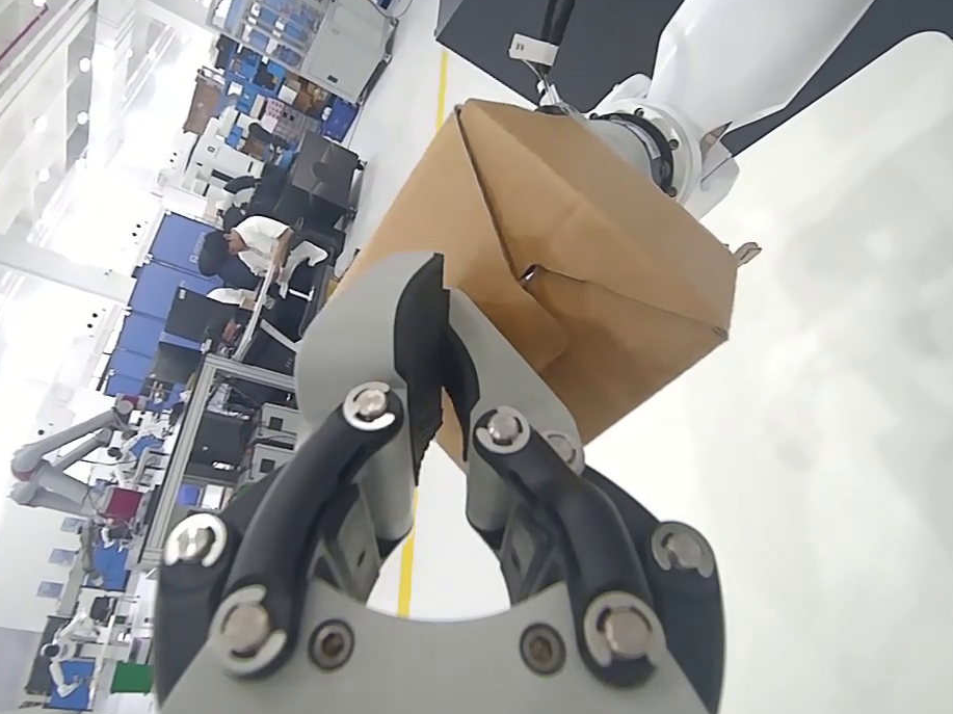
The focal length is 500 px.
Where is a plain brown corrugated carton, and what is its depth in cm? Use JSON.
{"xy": [593, 271], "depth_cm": 11.6}
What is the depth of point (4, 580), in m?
5.832
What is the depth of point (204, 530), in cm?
7.4
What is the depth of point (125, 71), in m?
7.142
